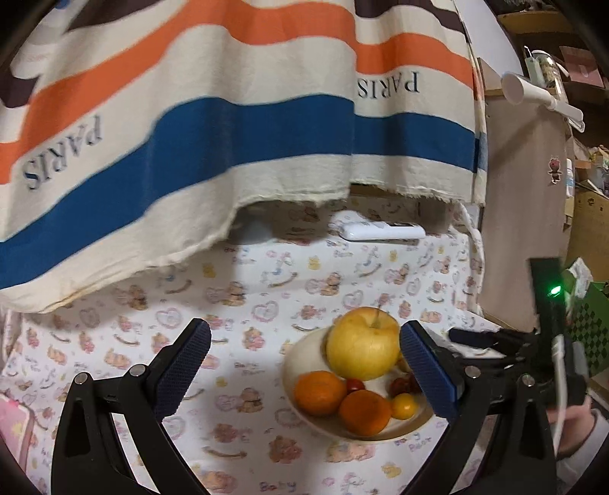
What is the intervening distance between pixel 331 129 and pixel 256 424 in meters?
0.31

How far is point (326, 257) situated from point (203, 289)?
0.533 feet

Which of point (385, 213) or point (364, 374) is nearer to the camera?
point (364, 374)

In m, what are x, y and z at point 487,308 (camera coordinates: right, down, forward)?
(0.409, 0.121, 0.390)

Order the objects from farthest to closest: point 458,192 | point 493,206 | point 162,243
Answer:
point 493,206 → point 458,192 → point 162,243

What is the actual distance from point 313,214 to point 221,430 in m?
0.34

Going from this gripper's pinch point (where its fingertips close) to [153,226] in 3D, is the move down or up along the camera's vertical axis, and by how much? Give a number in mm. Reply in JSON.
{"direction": "up", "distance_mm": 56}

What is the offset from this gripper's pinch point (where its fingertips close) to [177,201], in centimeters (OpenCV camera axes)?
(-8.6, -7.1, 1.1)

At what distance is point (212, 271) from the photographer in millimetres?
260

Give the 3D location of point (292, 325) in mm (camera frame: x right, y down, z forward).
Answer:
(-16, 101, 321)

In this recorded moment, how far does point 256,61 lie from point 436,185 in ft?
0.89

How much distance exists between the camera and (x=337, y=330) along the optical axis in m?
0.25

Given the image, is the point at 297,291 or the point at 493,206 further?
the point at 493,206

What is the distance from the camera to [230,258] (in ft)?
0.87

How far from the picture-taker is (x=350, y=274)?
1.075 feet

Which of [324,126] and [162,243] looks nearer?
[162,243]

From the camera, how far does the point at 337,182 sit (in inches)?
8.88

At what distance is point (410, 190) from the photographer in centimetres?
28.5

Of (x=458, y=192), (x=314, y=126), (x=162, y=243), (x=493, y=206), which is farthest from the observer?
(x=493, y=206)

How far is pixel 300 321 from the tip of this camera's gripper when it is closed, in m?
0.20

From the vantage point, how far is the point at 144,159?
14.9 cm

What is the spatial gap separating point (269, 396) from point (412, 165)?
1.107ft

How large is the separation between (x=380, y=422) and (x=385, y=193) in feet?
1.44

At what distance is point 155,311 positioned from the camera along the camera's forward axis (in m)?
0.25

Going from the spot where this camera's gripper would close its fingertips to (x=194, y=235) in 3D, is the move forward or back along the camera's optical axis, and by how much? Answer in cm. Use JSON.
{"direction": "forward", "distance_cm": 2.2}

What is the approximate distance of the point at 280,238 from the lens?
1.037 ft

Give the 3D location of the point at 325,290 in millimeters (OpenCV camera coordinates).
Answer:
(31, 51, 324)
